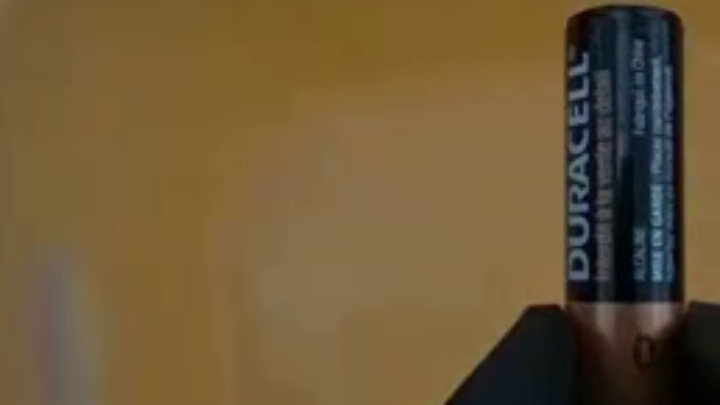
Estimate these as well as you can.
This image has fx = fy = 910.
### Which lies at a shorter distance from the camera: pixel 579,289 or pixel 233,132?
pixel 579,289

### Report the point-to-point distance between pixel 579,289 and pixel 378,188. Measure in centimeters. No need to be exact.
10

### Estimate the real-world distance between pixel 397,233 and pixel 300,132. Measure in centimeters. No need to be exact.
3

